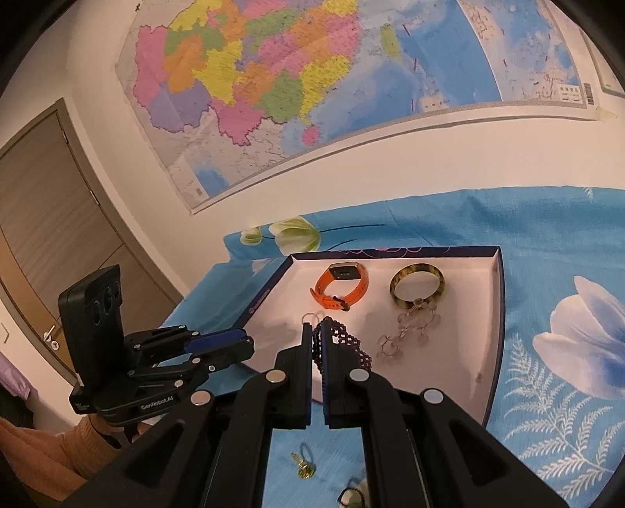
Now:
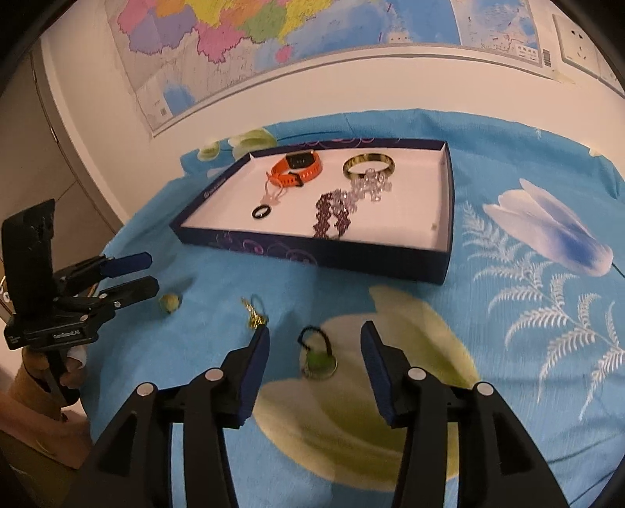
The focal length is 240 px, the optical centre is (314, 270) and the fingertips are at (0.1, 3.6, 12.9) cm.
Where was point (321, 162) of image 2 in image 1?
[366, 276]
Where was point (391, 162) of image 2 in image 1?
[441, 279]
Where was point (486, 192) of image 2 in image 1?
[539, 308]
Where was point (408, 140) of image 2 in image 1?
[458, 248]
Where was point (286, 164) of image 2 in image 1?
[331, 277]
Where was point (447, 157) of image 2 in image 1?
[500, 264]
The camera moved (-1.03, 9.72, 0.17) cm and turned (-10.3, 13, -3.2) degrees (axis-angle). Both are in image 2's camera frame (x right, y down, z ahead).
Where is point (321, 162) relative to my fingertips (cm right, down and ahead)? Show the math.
Same point in image 1: (366, 276)
Lens distortion: too large to triangulate
Estimated depth ≈ 29.0 cm
Right of the camera ≈ 0.9 cm
Down from the camera ≈ -14.1 cm
Offset = (right, down, depth) - fingertips = (0.9, -14.1, 29.0) - (0.1, 3.6, 12.9) = (0.8, -17.7, 16.1) cm
Between the fingers? no
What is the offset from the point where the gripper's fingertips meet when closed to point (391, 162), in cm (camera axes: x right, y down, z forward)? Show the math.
Same point in image 1: (441, 279)
Lens distortion: too large to triangulate
Estimated depth ≈ 24.4 cm
Right of the camera ≈ 8.9 cm
Down from the camera ≈ -12.3 cm
Offset = (right, down, depth) - fingertips = (8.9, -12.3, 24.4) - (0.1, 3.6, 12.9) = (8.8, -15.9, 11.5) cm
Between the fingers? no
